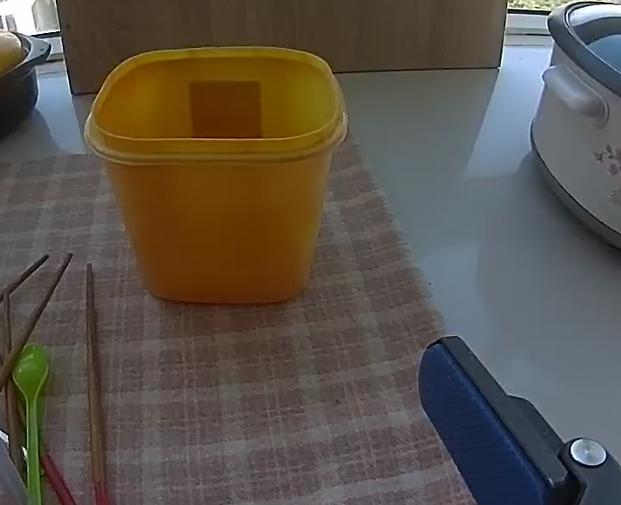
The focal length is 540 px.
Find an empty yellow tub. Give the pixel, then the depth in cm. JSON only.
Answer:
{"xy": [215, 175], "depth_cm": 26.9}

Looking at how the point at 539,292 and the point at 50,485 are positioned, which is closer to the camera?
the point at 50,485

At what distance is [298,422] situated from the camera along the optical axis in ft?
1.011

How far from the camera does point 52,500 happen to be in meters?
0.253

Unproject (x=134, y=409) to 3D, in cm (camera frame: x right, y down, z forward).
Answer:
(-10.2, 9.8, 30.2)

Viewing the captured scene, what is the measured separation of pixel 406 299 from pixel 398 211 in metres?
0.099

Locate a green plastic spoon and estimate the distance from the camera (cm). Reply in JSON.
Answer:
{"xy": [32, 445], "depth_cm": 26.7}

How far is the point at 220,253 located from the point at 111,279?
105 mm

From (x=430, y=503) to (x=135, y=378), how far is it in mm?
194

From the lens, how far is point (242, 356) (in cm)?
33.8

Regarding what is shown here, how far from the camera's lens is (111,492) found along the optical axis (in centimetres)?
26.3

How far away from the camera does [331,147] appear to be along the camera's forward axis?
10.75 inches

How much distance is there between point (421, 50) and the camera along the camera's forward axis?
622 mm

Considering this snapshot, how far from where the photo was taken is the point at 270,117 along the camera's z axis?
365 millimetres

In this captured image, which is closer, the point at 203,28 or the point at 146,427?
the point at 146,427

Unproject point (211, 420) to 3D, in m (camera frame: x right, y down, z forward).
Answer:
(-0.055, 0.101, 0.303)

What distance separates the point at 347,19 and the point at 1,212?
428 mm

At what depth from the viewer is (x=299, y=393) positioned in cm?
32.3

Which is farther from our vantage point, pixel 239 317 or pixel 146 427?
pixel 239 317
